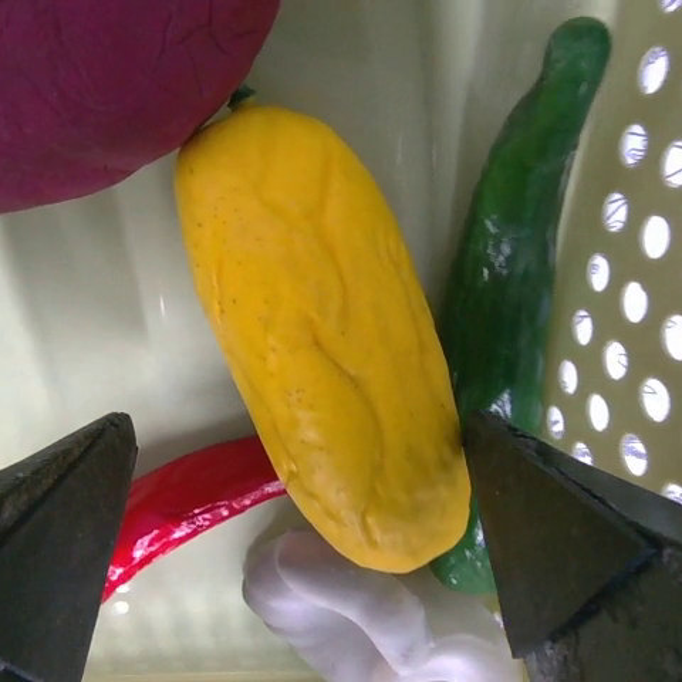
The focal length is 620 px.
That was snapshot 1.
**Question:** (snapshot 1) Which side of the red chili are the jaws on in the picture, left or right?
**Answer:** right

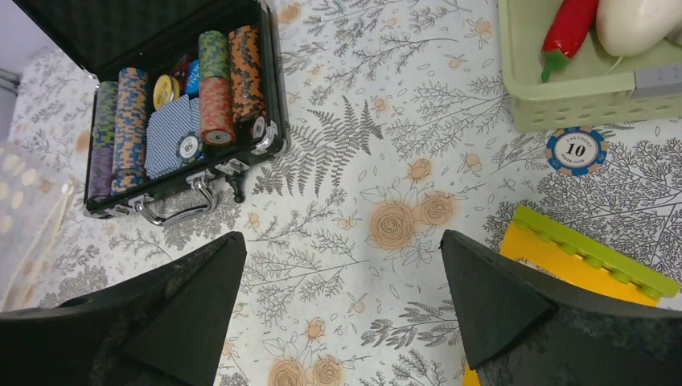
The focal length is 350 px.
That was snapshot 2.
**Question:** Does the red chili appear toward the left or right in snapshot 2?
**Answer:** right

